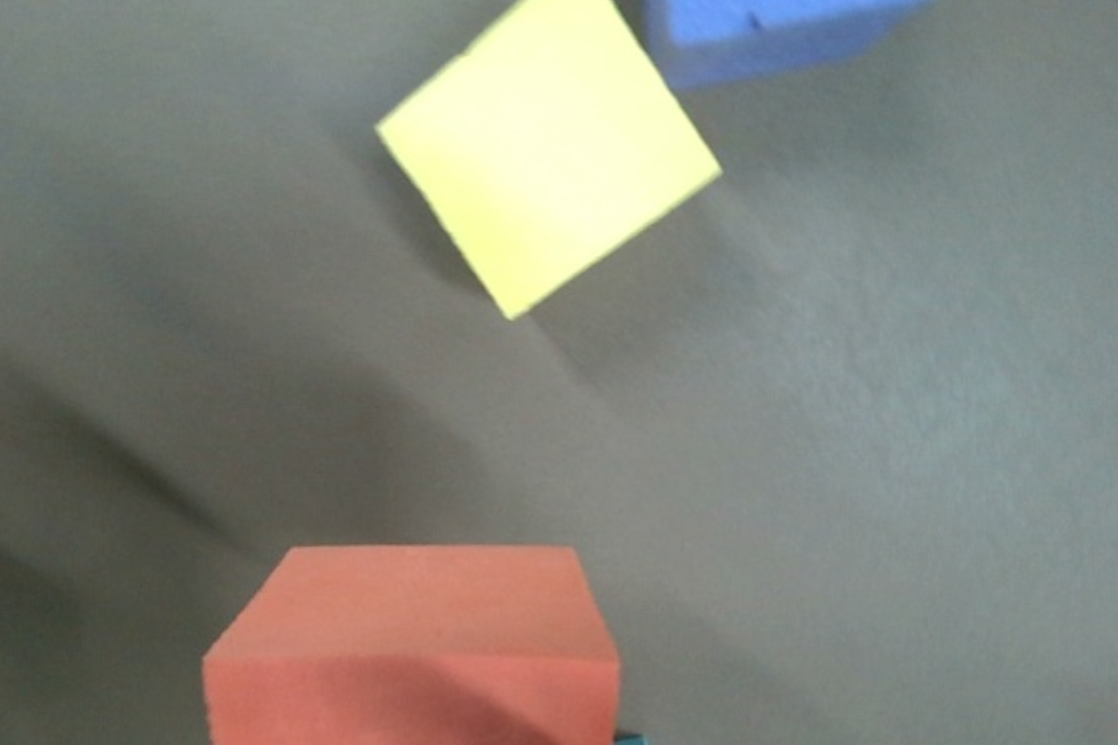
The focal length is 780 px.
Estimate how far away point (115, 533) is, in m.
0.29
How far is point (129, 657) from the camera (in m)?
0.31
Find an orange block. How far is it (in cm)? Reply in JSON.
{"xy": [411, 701], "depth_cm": 10.9}
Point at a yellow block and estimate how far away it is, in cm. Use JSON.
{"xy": [549, 143], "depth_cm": 18.7}
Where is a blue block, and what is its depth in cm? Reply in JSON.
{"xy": [706, 37], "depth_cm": 17.8}
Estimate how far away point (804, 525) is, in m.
0.26
